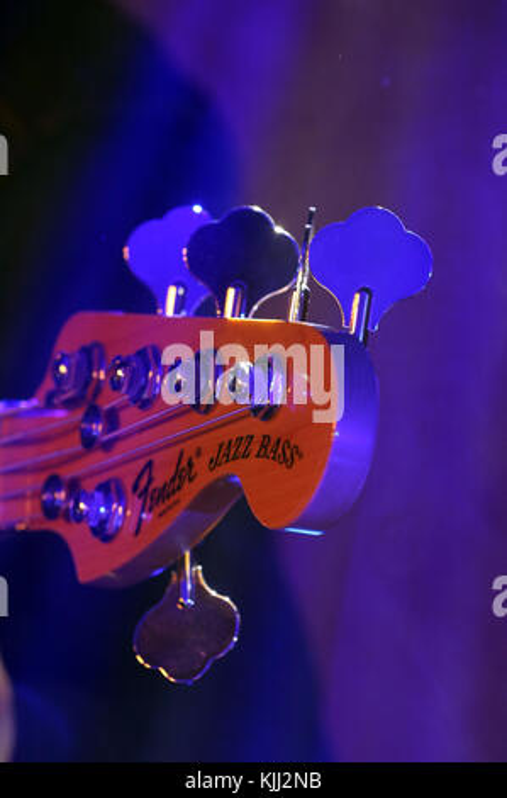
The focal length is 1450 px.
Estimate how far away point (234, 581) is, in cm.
58.7
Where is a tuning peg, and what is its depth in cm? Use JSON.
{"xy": [187, 627], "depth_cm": 48.1}
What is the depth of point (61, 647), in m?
0.607
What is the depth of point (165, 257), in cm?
52.2
